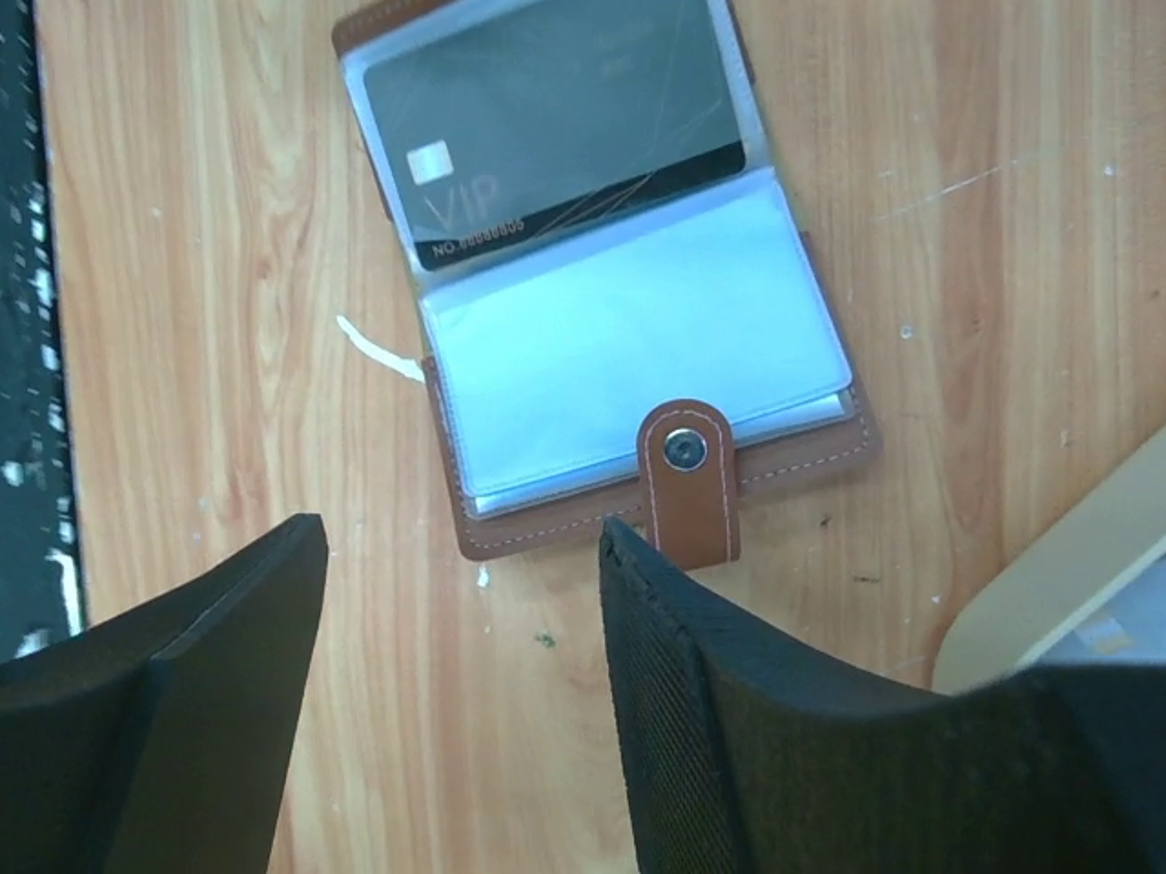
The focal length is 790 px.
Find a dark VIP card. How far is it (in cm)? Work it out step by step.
Pixel: (552, 117)
Endpoints: (388, 165), (722, 64)
Span in pixels = √((722 − 388)² + (165 − 64)²) = 349 px
Real span ≈ 8.5 cm
Depth = focal length × real span / span in pixels = 790 × 8.5 / 349 = 19.2 cm
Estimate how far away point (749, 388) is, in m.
0.185
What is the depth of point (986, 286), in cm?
19.2
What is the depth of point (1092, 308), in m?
0.187
